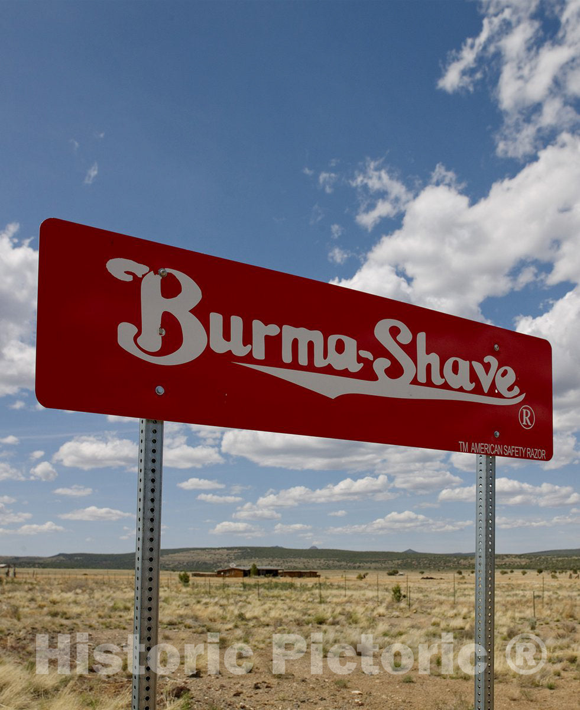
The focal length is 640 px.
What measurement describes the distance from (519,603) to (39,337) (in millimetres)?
26614

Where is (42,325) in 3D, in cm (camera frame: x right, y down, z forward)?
(-114, -14, 297)

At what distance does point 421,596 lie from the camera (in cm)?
2988

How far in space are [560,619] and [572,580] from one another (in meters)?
27.3

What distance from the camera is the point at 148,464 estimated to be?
10.3 ft

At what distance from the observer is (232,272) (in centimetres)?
368

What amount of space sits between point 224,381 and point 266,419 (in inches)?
13.6

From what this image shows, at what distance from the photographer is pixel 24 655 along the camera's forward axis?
12578mm

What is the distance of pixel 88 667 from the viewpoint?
462 inches

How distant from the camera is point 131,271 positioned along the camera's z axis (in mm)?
3279

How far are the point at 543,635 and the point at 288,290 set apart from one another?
17.2m

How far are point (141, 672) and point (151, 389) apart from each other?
131cm

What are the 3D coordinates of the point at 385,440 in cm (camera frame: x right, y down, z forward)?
(62, 56, 419)

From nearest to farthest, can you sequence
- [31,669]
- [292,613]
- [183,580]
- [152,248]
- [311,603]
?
[152,248] → [31,669] → [292,613] → [311,603] → [183,580]

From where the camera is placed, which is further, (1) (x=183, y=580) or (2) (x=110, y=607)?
(1) (x=183, y=580)

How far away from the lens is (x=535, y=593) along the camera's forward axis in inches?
1241

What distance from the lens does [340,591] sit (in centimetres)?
3434

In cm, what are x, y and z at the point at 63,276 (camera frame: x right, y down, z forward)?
(-108, -37, 307)

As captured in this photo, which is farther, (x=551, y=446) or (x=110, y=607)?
(x=110, y=607)

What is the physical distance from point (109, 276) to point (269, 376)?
1.07m

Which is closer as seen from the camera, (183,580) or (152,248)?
(152,248)

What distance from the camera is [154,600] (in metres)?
3.02

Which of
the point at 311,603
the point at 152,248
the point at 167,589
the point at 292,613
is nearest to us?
the point at 152,248
